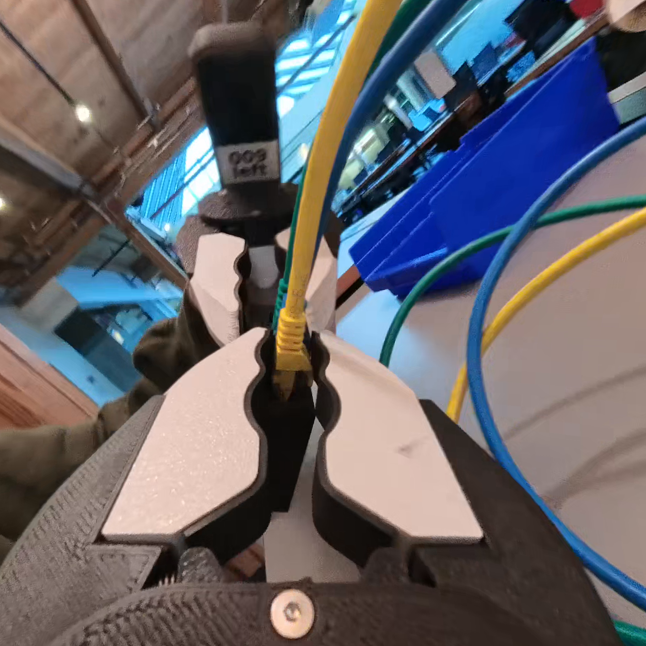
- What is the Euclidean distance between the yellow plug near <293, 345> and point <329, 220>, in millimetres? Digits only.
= 121
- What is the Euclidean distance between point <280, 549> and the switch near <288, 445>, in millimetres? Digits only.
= 201
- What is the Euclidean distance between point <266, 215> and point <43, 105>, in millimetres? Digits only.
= 4664
